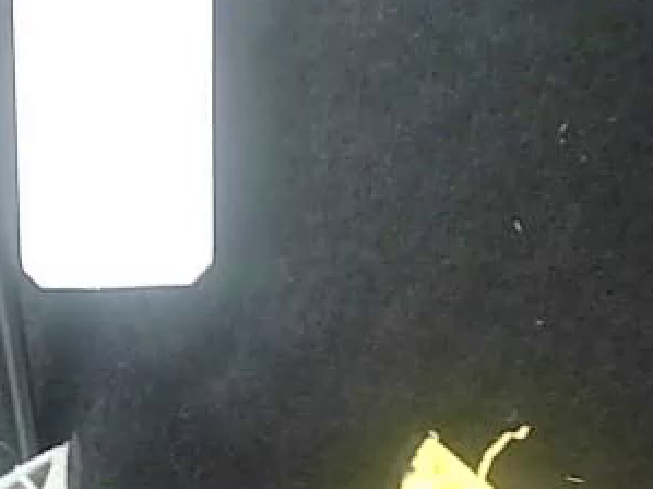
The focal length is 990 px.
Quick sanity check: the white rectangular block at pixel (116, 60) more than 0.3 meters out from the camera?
no
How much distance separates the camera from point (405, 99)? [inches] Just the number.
6
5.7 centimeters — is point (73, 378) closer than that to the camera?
no
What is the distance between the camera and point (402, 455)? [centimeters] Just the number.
14
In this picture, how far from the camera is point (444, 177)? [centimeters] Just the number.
14
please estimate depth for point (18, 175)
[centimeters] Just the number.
11
